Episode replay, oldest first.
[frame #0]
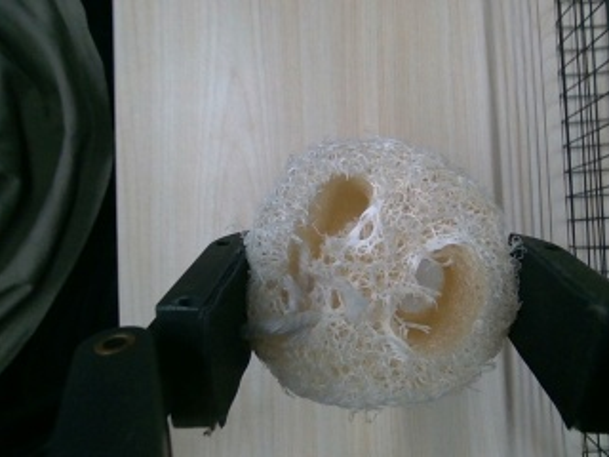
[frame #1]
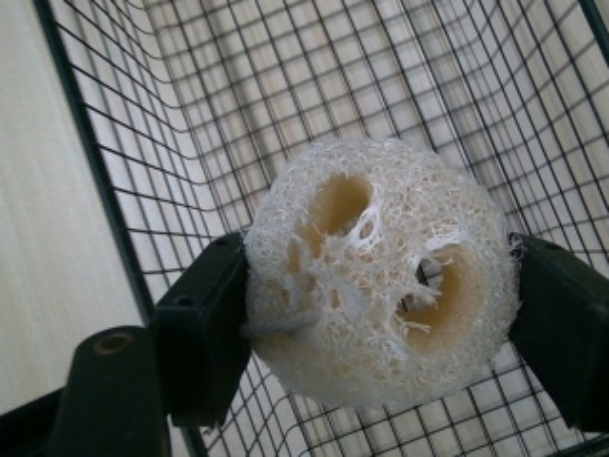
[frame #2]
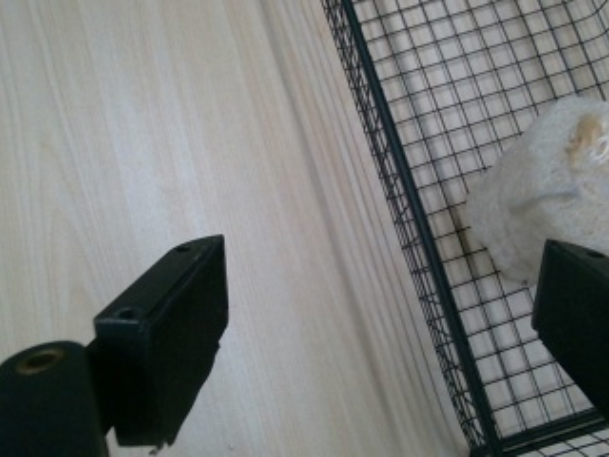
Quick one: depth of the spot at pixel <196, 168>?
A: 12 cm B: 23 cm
B: 23 cm
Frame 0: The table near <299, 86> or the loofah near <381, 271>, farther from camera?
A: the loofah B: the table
B: the table
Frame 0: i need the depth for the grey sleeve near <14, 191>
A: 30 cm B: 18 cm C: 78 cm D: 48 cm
A: 30 cm
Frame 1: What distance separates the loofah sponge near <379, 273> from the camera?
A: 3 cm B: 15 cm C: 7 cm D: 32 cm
C: 7 cm
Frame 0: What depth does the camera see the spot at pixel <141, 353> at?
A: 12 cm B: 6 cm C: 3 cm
B: 6 cm
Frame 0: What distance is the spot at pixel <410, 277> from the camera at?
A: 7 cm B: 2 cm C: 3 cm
A: 7 cm
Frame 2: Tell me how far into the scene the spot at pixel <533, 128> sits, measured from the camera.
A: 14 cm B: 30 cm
A: 14 cm
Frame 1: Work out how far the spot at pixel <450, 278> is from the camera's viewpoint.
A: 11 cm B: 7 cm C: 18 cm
B: 7 cm
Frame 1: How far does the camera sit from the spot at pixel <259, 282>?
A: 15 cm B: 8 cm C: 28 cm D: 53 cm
B: 8 cm
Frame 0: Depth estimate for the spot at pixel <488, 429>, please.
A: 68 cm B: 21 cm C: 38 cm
B: 21 cm
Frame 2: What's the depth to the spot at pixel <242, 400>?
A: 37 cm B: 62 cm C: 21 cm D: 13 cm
C: 21 cm
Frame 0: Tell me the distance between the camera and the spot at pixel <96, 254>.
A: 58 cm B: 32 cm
B: 32 cm
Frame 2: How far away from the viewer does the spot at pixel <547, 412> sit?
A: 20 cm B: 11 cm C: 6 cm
A: 20 cm
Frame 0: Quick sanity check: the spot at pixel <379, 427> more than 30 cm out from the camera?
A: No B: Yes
A: No
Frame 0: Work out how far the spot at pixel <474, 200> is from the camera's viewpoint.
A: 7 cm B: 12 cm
A: 7 cm
